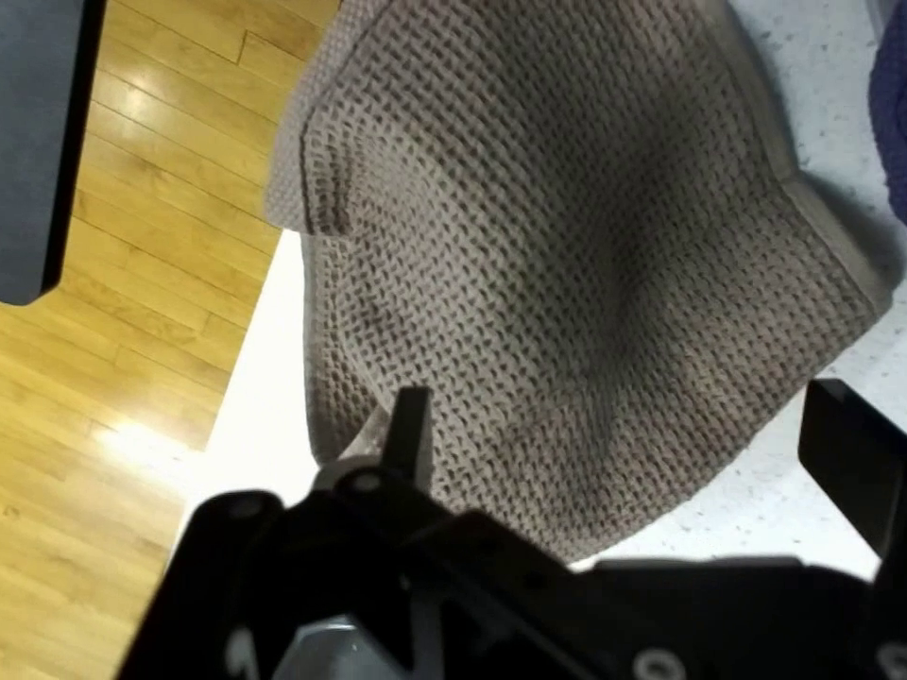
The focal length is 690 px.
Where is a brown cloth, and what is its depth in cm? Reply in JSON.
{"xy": [588, 265], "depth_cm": 20.2}
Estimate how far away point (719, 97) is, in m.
0.215
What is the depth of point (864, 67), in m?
0.209
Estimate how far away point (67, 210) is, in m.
0.340
